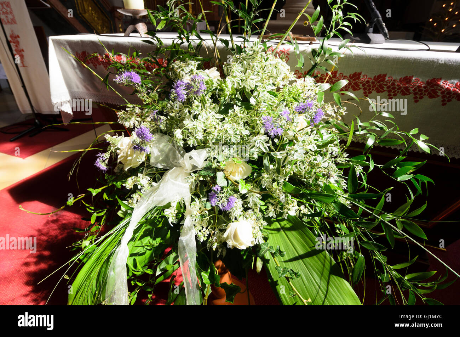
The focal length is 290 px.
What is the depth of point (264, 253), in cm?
65.9
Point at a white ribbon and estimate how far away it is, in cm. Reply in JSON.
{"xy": [162, 198], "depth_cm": 64.6}
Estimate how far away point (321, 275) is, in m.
0.641
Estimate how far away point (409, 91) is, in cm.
96.3
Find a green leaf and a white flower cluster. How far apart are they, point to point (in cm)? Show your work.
Green leaf: pixel (306, 264), depth ≈ 65.5 cm
White flower cluster: pixel (248, 127), depth ≈ 67.9 cm
Difference across the image ≈ 33.9 cm
Depth difference = 67.9 − 65.5 = 2.4 cm
Distance = √(difference across the image² + depth difference²) = √(33.9² + 2.4²) = 34.0 cm
